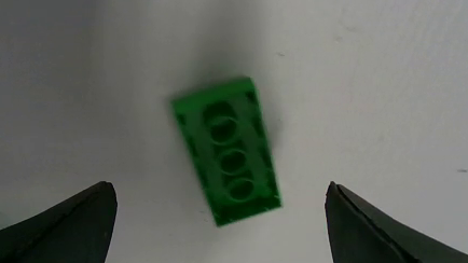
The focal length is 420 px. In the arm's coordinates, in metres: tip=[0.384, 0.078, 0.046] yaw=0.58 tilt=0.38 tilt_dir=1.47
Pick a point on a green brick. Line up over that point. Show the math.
Green brick: pixel (219, 116)
Going straight down, the gripper lands at: (207, 153)
Gap right in the picture ≈ 0.005 m
Gap up in the picture ≈ 0.016 m
Picture right, in the arm's axes = (cos(yaw), sin(yaw)) = (cos(0.58), sin(0.58)) = (0.836, 0.548)
Picture up, in the arm's axes = (-sin(yaw), cos(yaw)) = (-0.548, 0.836)
Move = gap right × picture right + gap up × picture up = 0.005 × (0.836, 0.548) + 0.016 × (-0.548, 0.836) = (-0.005, 0.016) m
Target = tip + move = (0.384, 0.078) + (-0.005, 0.016) = (0.379, 0.094) m
Distance to move = √((-0.005)² + 0.016²) = 0.017 m
Lined up before the move (within 0.02 m)? 0.017 < 0.02, so yes
